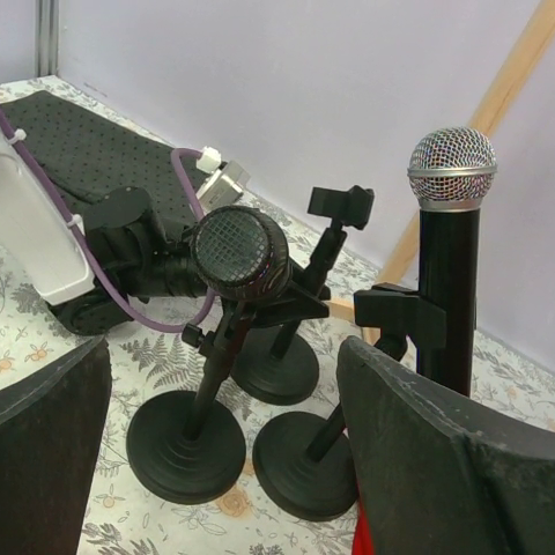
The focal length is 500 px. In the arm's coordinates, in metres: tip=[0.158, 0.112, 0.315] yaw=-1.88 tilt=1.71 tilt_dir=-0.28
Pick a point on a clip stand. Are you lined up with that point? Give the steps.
Clip stand: at (301, 453)
Where the gripper would land if lowered vertically: below the image
Offset right in the image ≈ 0.150 m
Offset up in the image ≈ 0.148 m
Image right, in the arm's axes = (cos(yaw), sin(yaw)) = (cos(-1.88), sin(-1.88)) = (-0.304, -0.953)
Image up, in the arm's axes = (-sin(yaw), cos(yaw)) = (0.953, -0.304)
Move = offset right * image right + offset up * image up = 0.150 * (-0.304, -0.953) + 0.148 * (0.953, -0.304) = (0.095, -0.188) m
Target = tip + move = (0.158, 0.112) + (0.095, -0.188) = (0.253, -0.076) m
Length of the move = sqrt(0.095^2 + (-0.188)^2) = 0.211 m
Lined up (within 0.02 m)? 0.211 >= 0.02, so no
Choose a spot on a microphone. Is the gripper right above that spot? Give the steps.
Microphone: at (453, 158)
Where the gripper would land if lowered vertically: below the image
Offset right in the image ≈ 0.135 m
Offset up in the image ≈ 0.165 m
Image right, in the arm's axes = (cos(yaw), sin(yaw)) = (cos(-1.88), sin(-1.88)) = (-0.304, -0.953)
Image up, in the arm's axes = (-sin(yaw), cos(yaw)) = (0.953, -0.304)
Move = offset right * image right + offset up * image up = 0.135 * (-0.304, -0.953) + 0.165 * (0.953, -0.304) = (0.116, -0.179) m
Target = tip + move = (0.158, 0.112) + (0.116, -0.179) = (0.274, -0.067) m
Length of the move = sqrt(0.116^2 + (-0.179)^2) = 0.213 m
Lined up (within 0.02 m)? 0.213 >= 0.02, so no
